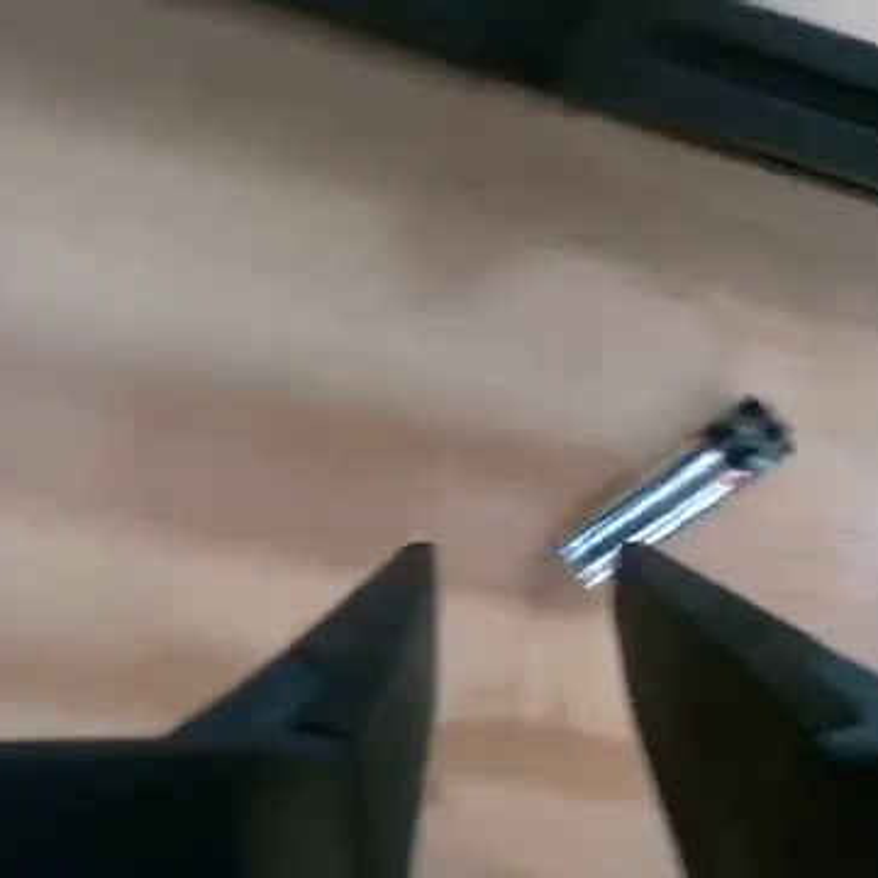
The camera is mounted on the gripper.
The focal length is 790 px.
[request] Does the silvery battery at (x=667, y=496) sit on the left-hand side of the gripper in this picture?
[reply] no
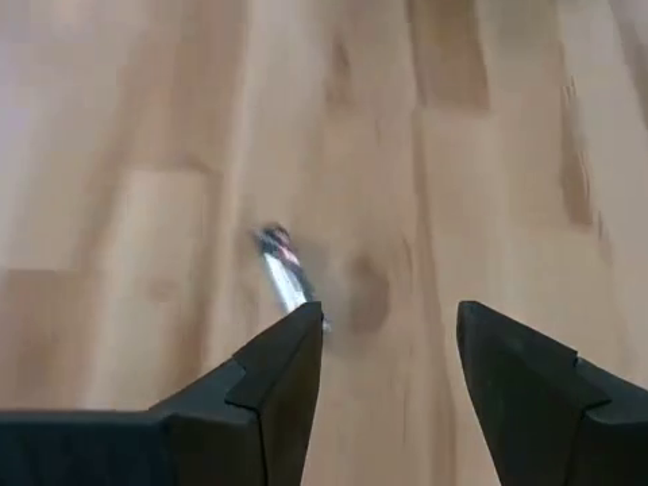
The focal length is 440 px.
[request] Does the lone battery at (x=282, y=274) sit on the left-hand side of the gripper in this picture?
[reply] yes
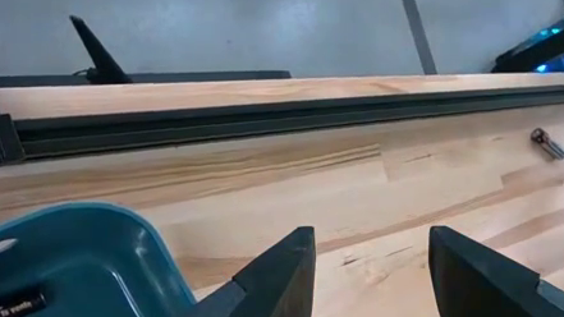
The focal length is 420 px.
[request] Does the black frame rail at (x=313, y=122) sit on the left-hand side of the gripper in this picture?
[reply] yes
